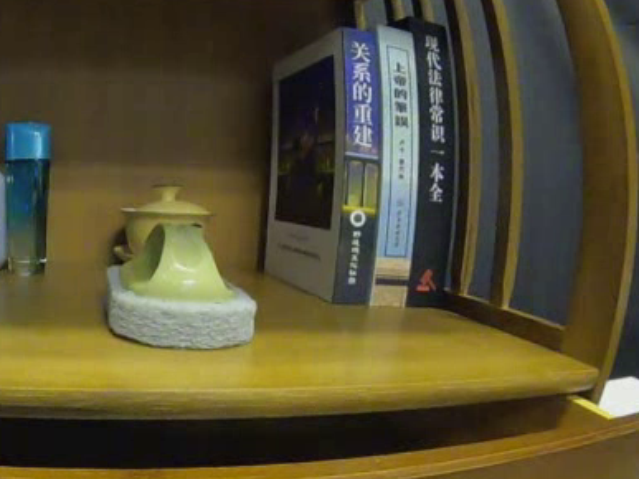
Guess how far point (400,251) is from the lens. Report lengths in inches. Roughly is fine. 17
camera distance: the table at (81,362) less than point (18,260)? Yes.
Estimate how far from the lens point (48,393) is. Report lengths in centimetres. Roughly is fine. 17
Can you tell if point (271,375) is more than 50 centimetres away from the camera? No.
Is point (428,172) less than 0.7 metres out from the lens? Yes.
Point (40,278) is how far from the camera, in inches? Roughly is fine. 16
